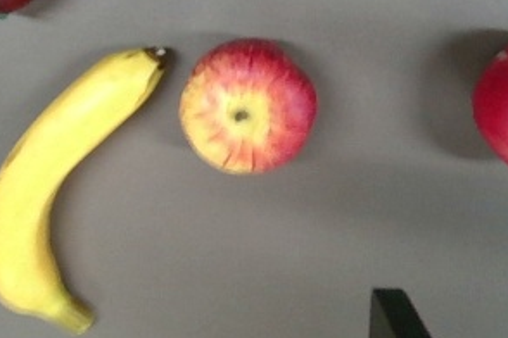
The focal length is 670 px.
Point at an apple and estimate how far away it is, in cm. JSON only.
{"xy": [249, 99], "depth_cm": 33.9}
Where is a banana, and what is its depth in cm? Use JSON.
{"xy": [19, 262], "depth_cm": 39.8}
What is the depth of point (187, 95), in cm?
34.9
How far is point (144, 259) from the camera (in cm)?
42.8
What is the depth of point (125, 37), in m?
0.403
